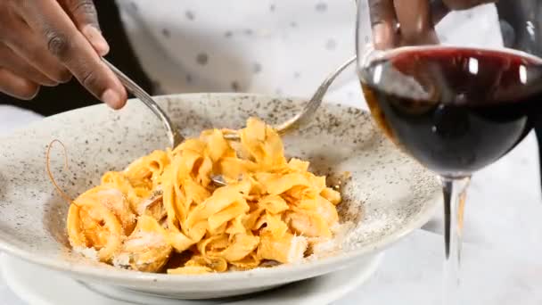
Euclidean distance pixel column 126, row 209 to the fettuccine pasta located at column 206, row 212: 49 millimetres
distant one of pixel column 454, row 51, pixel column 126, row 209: Pixel column 126, row 209
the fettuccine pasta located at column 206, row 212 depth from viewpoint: 601 millimetres
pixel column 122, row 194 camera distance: 627 millimetres
